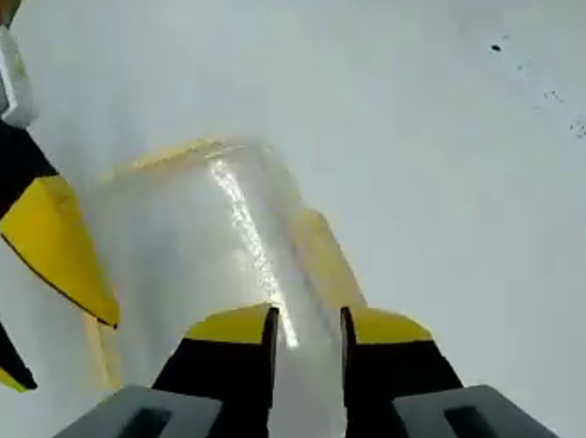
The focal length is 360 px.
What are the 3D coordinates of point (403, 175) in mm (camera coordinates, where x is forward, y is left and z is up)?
(250, -80, 30)

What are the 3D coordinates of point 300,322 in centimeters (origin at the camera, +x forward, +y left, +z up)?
(21.1, -0.4, -6.3)

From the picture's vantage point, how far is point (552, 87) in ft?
0.940

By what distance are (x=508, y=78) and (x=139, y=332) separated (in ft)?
1.265

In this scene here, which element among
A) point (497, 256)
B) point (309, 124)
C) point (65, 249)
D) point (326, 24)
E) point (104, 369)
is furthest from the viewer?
point (326, 24)

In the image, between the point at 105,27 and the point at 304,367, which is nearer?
the point at 304,367

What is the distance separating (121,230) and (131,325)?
69 millimetres

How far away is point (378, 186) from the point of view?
0.809 feet

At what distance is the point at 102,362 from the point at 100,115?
21.1 cm

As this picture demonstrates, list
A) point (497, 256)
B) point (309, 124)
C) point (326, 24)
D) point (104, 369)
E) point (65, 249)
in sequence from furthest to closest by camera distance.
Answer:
point (326, 24) → point (309, 124) → point (497, 256) → point (104, 369) → point (65, 249)

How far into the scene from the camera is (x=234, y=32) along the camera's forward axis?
0.322 metres

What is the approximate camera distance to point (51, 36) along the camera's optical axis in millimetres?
345

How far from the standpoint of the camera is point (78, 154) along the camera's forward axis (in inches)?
10.39

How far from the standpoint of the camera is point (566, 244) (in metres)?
0.220

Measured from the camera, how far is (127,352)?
0.202 m

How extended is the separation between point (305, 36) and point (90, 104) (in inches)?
8.73

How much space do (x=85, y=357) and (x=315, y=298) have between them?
15.9cm

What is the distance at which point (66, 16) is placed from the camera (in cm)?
36.4

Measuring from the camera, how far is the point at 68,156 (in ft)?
0.865

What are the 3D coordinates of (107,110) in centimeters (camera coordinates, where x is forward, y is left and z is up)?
(28.4, 17.0, 9.2)

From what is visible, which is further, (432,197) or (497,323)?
(432,197)

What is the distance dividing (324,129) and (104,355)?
0.754 ft

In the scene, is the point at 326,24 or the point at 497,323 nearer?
the point at 497,323
